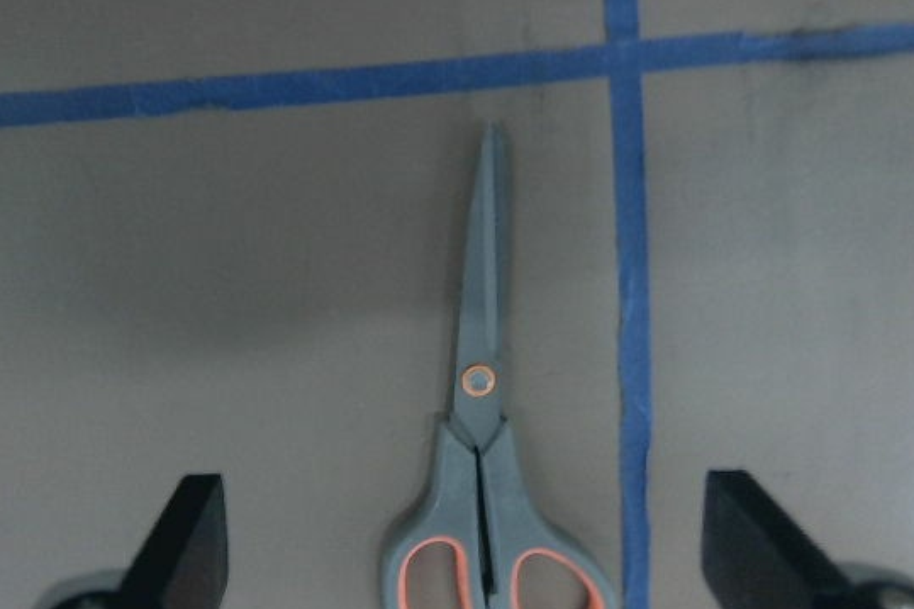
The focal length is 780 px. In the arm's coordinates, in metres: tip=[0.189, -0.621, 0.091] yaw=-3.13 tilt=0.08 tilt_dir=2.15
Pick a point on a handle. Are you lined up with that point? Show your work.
Handle: pixel (519, 536)
Spot straight below the gripper: (423, 394)
Error right in the image: about 0.031 m
Error up in the image: about -0.046 m
Image right, in the arm's axes = (cos(yaw), sin(yaw)) = (cos(-3.13), sin(-3.13)) = (-1.000, -0.012)
Image up, in the arm's axes = (-sin(yaw), cos(yaw)) = (0.012, -1.000)
Move = error right * image right + error up * image up = 0.031 * (-1.000, -0.012) + (-0.046) * (0.012, -1.000) = (-0.032, 0.046) m
Goal = tip + move = (0.189, -0.621) + (-0.032, 0.046) = (0.157, -0.575) m
Length of the move = sqrt((-0.032)^2 + 0.046^2) = 0.056 m
Lined up (within 0.02 m)? 0.056 >= 0.02, so no
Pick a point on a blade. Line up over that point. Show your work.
Blade: pixel (479, 409)
Spot straight below the gripper: (423, 394)
Error right in the image: about 0.017 m
Error up in the image: about -0.002 m
Image right, in the arm's axes = (cos(yaw), sin(yaw)) = (cos(-3.13), sin(-3.13)) = (-1.000, -0.012)
Image up, in the arm's axes = (-sin(yaw), cos(yaw)) = (0.012, -1.000)
Move = error right * image right + error up * image up = 0.017 * (-1.000, -0.012) + (-0.002) * (0.012, -1.000) = (-0.017, 0.002) m
Goal = tip + move = (0.189, -0.621) + (-0.017, 0.002) = (0.172, -0.619) m
Length of the move = sqrt((-0.017)^2 + 0.002^2) = 0.017 m
Lined up before moving (within 0.02 m)? 0.017 < 0.02, so yes
